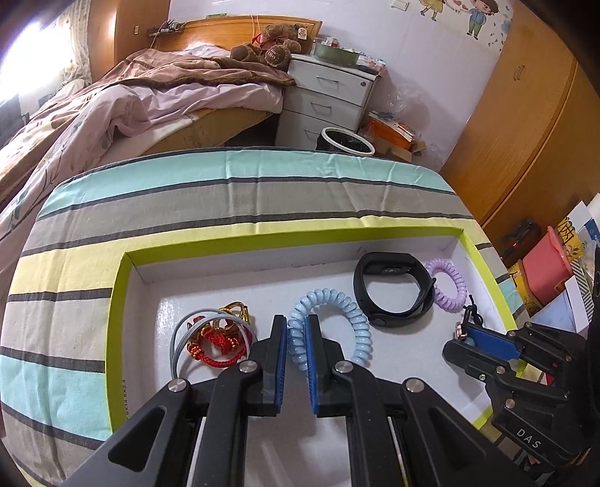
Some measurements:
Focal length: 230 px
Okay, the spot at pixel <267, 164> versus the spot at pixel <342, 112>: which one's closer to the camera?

the spot at pixel <267, 164>

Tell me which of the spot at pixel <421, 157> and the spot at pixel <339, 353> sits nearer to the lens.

the spot at pixel <339, 353>

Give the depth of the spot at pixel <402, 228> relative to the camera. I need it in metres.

around 0.16 metres

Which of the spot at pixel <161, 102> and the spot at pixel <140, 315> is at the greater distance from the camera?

the spot at pixel <161, 102>

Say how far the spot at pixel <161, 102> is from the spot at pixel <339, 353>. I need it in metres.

around 0.76 metres

